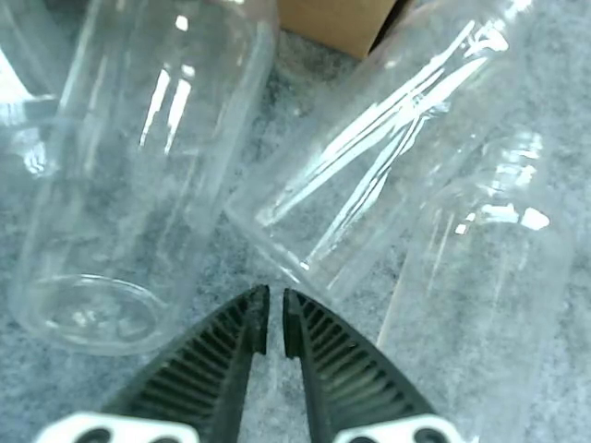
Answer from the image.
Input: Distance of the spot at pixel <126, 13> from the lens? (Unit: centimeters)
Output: About 13.6 cm.
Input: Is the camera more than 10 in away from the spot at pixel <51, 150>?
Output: No.
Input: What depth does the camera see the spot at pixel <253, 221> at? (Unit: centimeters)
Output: About 13.4 cm.
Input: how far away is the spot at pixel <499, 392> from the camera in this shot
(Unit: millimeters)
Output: About 137 mm.
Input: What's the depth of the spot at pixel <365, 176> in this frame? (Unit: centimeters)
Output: About 13.9 cm.
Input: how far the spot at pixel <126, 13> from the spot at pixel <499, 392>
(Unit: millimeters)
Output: About 174 mm.
